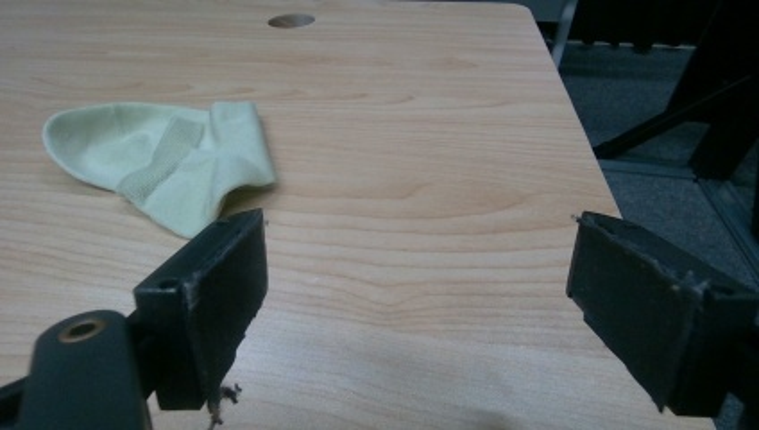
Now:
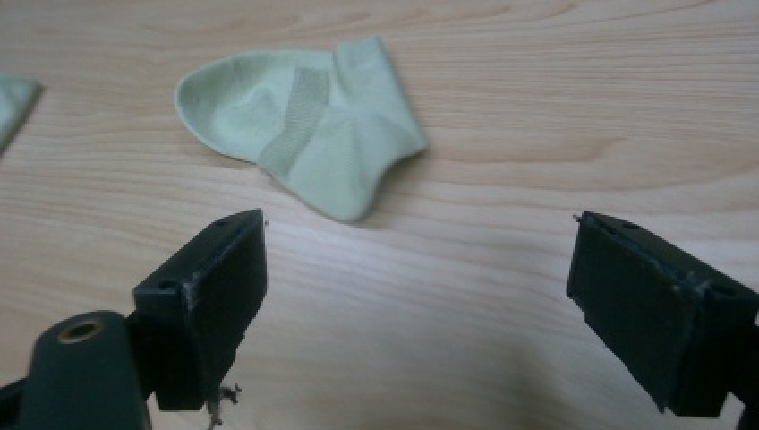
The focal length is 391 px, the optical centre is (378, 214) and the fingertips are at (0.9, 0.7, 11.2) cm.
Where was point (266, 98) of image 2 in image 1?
[142, 141]
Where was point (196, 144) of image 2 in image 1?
[59, 175]
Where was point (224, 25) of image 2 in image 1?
[118, 84]
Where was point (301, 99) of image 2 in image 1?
[171, 141]
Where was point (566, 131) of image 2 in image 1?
[391, 178]
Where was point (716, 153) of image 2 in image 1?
[492, 195]
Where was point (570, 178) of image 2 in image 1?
[388, 209]
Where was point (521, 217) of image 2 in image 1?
[345, 237]
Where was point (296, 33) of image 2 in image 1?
[186, 97]
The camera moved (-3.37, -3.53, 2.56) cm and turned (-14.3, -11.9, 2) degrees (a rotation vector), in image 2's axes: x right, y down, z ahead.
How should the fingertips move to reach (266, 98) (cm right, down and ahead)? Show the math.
Match in image 1: (142, 141)
Lens distortion: small
Corrected for the turn = (142, 141) rotated by (14.3, 11.9, -2) degrees = (225, 53)
Shift in y = 53 − 98 = -45 px
Pixels from centre = 53 − 214 = -161 px
Depth = (focal length × move down − pixels from centre × move ahead) / shift = (391 × (-3.53) − (-161) × 2.56) / (-45) = (-1380.23 − (-412.16)) / (-45) = -968.07 / (-45) = 21.5 cm
Right of the camera = (x − centre x) × depth / focal length = (266 − 378) × 21.5 / 391 = -6.2 cm
Down from the camera = (y − centre y) × depth / focal length = (98 − 214) × 21.5 / 391 = -6.4 cm
Offset = (right, down, depth) − fingertips = (-6.2, -6.4, 21.5) − (0.9, 0.7, 11.2) = (-7.1, -7.1, 10.3) cm
If I closed now, would that point be between the fingertips? no
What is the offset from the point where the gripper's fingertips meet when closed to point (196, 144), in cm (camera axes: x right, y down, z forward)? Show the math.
Match in image 1: (59, 175)
Lens distortion: small
Corrected for the turn = (59, 175) rotated by (14.3, 11.9, -2) degrees = (162, 93)
Shift in y = 93 − 144 = -51 px
Pixels from centre = 93 − 214 = -121 px
Depth = (focal length × move down − pixels from centre × move ahead) / shift = (391 × (-3.53) − (-121) × 2.56) / (-51) = (-1380.23 − (-309.76)) / (-51) = -1070.47 / (-51) = 21.0 cm
Right of the camera = (x − centre x) × depth / focal length = (196 − 378) × 21.0 / 391 = -9.8 cm
Down from the camera = (y − centre y) × depth / focal length = (144 − 214) × 21.0 / 391 = -3.8 cm
Offset = (right, down, depth) − fingertips = (-9.8, -3.8, 21.0) − (0.9, 0.7, 11.2) = (-10.7, -4.5, 9.8) cm
If I closed now, would that point be between the fingertips? no
